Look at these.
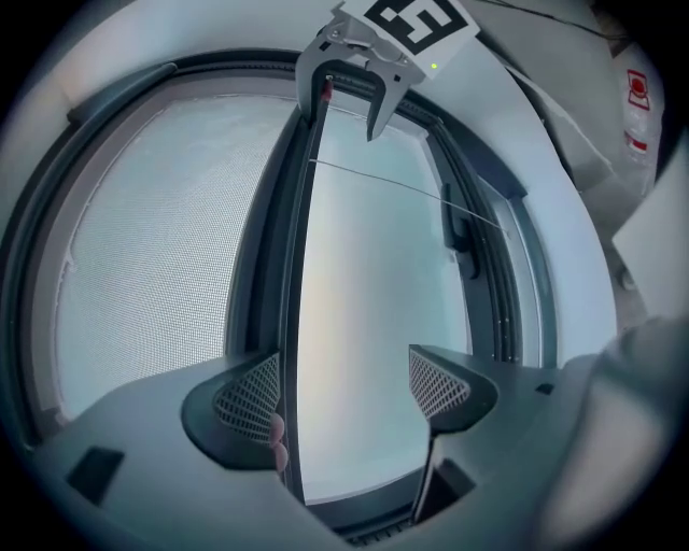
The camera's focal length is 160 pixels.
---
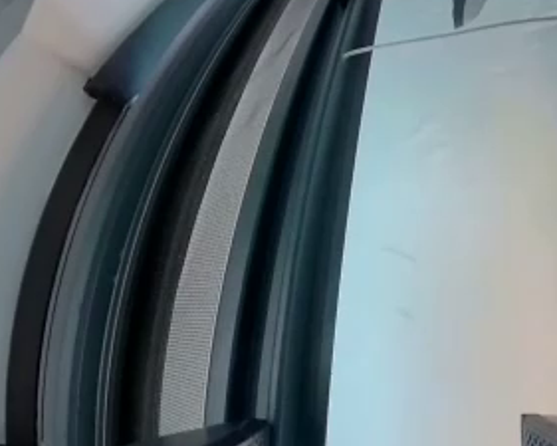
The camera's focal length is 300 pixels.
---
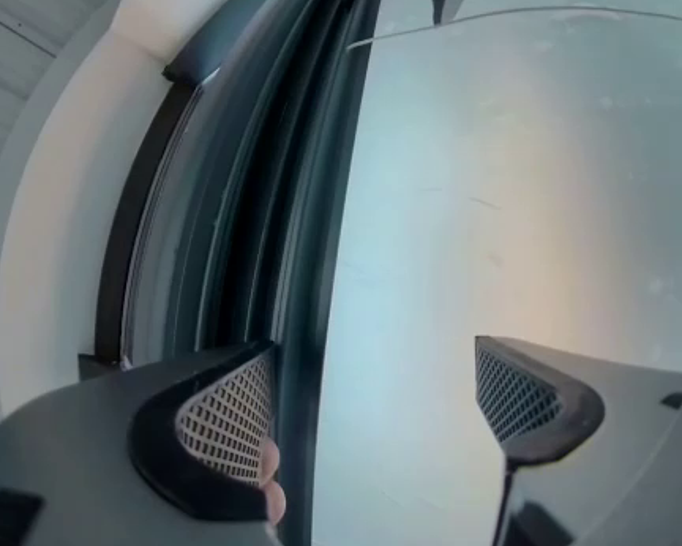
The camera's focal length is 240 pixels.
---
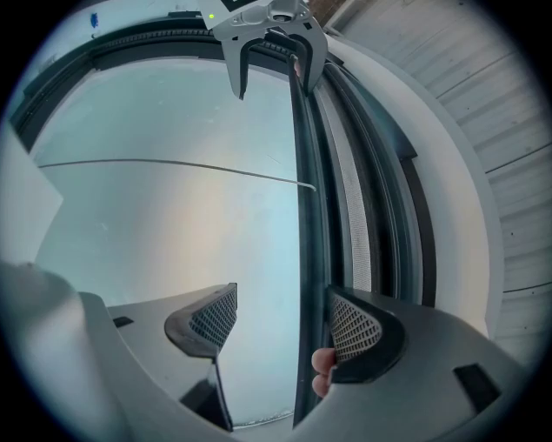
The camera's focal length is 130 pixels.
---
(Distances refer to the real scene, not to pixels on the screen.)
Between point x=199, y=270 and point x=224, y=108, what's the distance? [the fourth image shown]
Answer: ~9.9 inches
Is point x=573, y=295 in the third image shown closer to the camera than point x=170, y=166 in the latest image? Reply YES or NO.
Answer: YES
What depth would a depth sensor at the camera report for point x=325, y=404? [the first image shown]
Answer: ~5.8 inches
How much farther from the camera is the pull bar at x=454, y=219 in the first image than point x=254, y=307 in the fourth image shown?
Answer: 4.6 inches
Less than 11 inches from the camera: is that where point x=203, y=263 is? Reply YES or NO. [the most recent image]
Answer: YES
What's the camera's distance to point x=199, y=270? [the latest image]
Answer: ~5.0 inches
